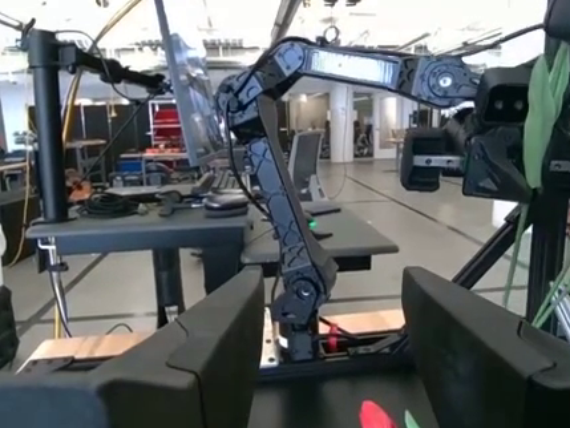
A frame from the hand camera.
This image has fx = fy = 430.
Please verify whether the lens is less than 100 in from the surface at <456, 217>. nope
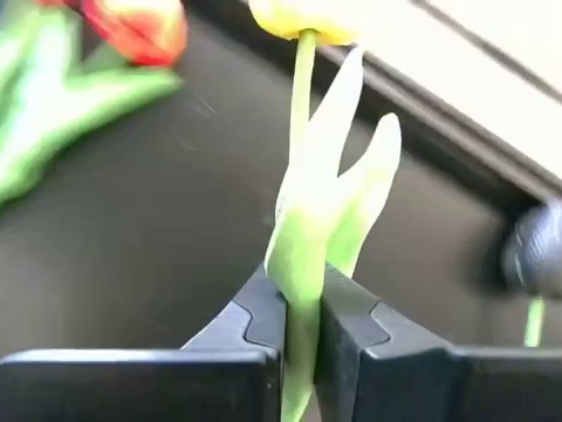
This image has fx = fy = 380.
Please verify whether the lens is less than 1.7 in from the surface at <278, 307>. nope
